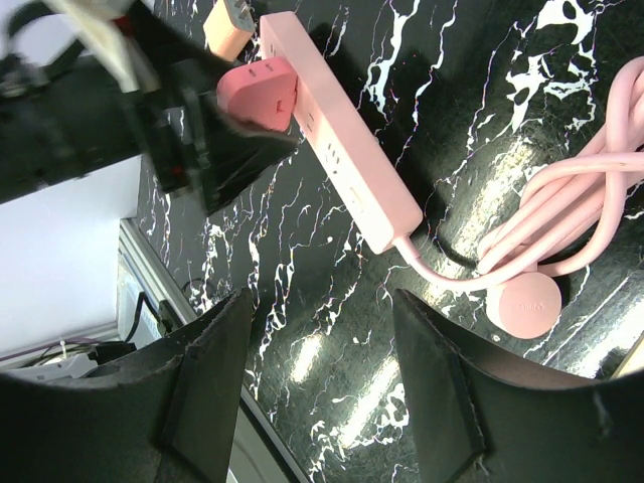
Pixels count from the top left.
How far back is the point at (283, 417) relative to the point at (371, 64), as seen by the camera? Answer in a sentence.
Measured from the camera, the point at (283, 417) sits behind the point at (371, 64) by 164mm.
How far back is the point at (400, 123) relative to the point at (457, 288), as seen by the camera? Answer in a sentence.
Measured from the camera, the point at (400, 123) sits behind the point at (457, 288) by 43mm.
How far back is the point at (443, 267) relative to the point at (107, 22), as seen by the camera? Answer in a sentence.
Measured from the camera, the point at (443, 267) sits behind the point at (107, 22) by 93mm.
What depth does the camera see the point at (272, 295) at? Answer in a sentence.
The estimated depth of the point at (272, 295) from the camera is 423mm.
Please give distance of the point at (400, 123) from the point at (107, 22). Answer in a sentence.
The real-world distance between the point at (400, 123) and the point at (107, 22) is approximately 181mm.
